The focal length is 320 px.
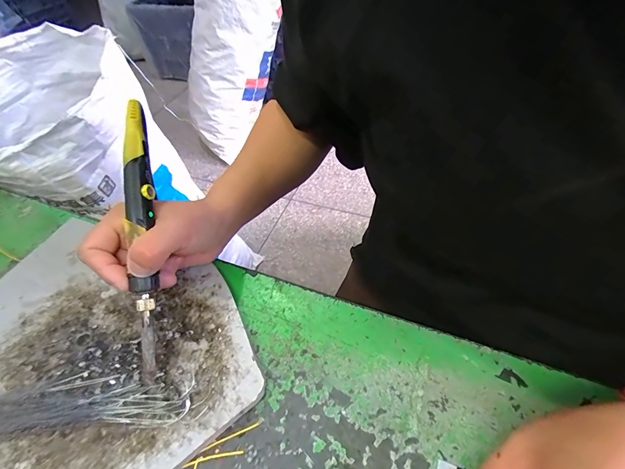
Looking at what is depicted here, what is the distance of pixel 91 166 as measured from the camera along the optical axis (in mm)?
466

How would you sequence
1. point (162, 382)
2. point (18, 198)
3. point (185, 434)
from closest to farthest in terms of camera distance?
point (185, 434), point (162, 382), point (18, 198)

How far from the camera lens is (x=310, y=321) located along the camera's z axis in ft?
0.882

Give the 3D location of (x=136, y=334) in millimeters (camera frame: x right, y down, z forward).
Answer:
(-143, 81, 263)

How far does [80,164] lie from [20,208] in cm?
9.2

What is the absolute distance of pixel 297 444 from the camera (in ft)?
0.706

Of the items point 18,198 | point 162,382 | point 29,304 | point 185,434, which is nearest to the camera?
point 185,434

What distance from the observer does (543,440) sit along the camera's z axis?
164 mm

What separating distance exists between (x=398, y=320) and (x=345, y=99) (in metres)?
0.173

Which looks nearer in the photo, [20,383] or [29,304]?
[20,383]

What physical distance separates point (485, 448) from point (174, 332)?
9.22 inches

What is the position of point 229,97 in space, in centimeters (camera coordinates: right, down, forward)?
(-37.6, -61.5, 146.1)

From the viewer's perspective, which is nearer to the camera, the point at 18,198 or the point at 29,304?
the point at 29,304

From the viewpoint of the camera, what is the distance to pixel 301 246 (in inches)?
46.56

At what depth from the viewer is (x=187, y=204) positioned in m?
0.268

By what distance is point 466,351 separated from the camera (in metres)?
0.241

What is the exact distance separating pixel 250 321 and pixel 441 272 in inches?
6.70

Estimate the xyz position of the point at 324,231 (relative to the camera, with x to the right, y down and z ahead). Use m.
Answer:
(0.047, -0.011, 1.231)

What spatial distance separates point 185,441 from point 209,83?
4.764ft

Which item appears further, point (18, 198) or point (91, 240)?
point (18, 198)

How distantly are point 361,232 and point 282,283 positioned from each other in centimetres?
94.2

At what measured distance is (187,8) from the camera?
198.8cm

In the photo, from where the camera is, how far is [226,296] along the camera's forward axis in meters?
0.279
